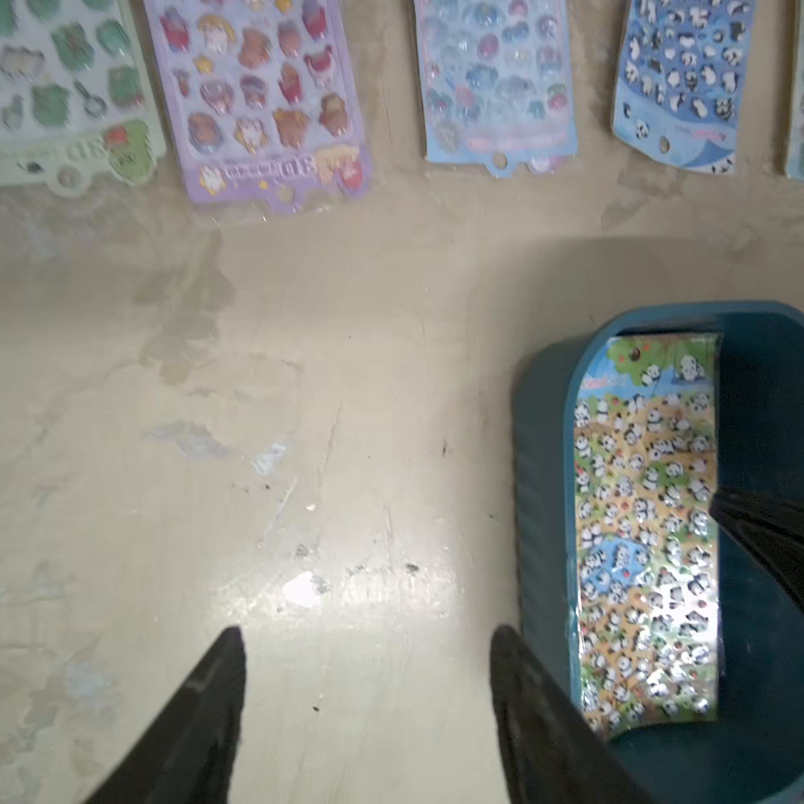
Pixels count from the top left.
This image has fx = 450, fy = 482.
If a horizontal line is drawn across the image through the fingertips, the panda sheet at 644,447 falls above it.
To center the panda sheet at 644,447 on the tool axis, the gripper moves 17 centimetres right and 6 centimetres down.
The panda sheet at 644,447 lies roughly 24 centimetres from the fingertips.
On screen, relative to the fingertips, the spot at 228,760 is lower.
